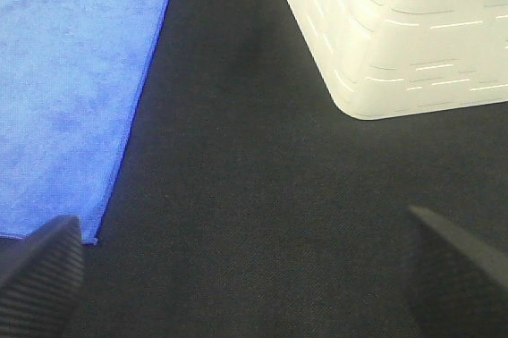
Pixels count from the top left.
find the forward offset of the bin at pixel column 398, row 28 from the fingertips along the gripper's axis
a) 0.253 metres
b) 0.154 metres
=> a
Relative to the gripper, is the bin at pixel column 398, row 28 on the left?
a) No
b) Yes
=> a
